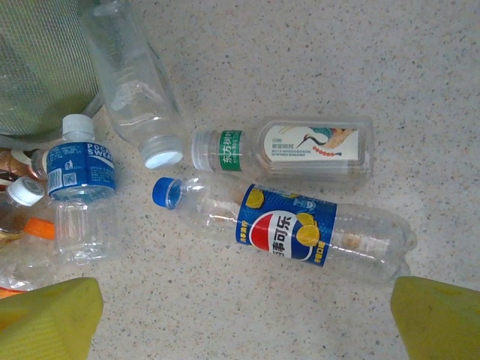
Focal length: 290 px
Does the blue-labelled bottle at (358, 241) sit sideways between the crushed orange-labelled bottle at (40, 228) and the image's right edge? Yes
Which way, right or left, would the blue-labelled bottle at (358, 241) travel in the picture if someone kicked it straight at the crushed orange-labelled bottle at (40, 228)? Left
